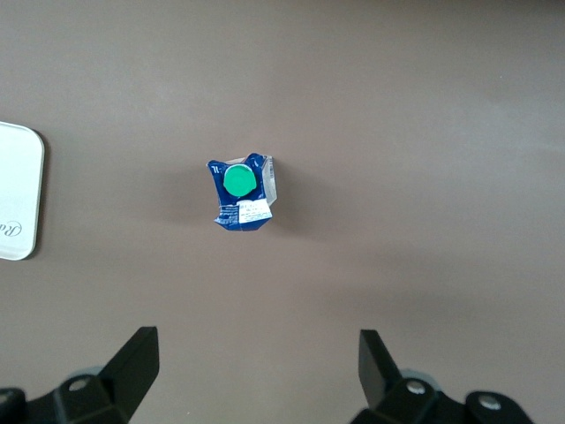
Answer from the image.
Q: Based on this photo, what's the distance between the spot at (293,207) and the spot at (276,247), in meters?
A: 0.074
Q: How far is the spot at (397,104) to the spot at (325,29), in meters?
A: 0.160
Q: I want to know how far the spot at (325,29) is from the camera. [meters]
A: 0.518
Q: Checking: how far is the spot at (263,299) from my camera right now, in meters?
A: 0.585
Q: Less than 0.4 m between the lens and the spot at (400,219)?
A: no
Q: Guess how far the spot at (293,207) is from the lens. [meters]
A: 0.560
